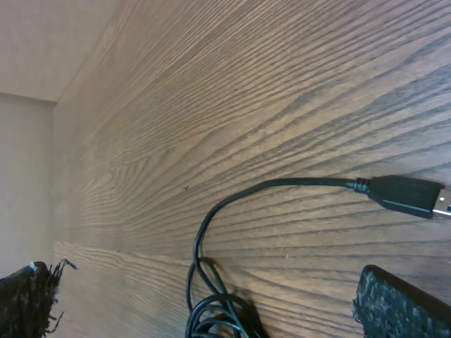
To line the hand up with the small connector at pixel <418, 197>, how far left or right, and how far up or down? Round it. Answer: Lining up the fingers on the small connector at pixel <418, 197> means moving them 10 cm to the right and 0 cm up.
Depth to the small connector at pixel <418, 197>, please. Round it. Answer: In camera coordinates, the small connector at pixel <418, 197> has a depth of 14 cm.
